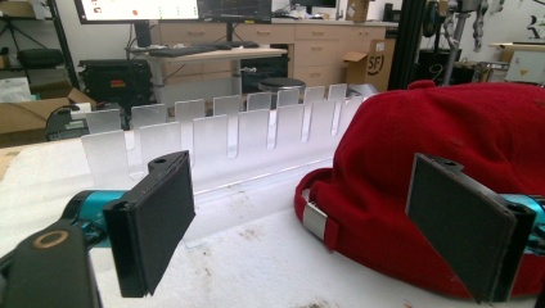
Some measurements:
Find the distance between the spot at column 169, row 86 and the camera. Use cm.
177.9
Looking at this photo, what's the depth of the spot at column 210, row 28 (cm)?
241.5
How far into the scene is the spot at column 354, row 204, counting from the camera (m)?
0.174
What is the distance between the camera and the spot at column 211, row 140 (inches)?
9.3
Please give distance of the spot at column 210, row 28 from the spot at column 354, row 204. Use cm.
257.4
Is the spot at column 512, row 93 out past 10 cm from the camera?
yes
